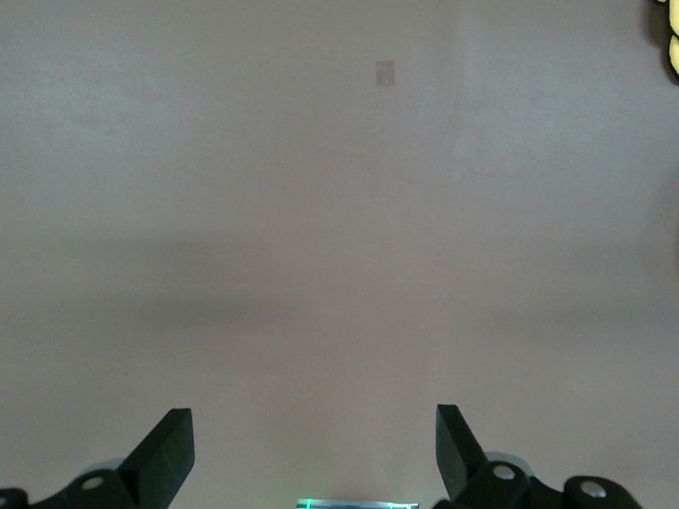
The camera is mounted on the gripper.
Query: i need the depth for the spot at pixel (176, 266)
Result: 0.563 m.
Query: Give me the depth of the spot at pixel (103, 24).
Result: 0.498 m.
Query: When you look at this photo, can you tell me which of the two, the spot at pixel (107, 36) or the spot at pixel (175, 381), is positioned farther away from the camera that took it?
Result: The spot at pixel (175, 381).
Query: The spot at pixel (656, 304) — depth?
Result: 0.578 m.
Query: I want to know how far the spot at pixel (298, 137) is from the camera.
Result: 0.527 m.
Query: is the camera less than 1 m away from the spot at pixel (562, 366)
Result: Yes.
Query: What distance is there between the spot at pixel (175, 381) and the spot at pixel (298, 137)?
Result: 0.392 m.
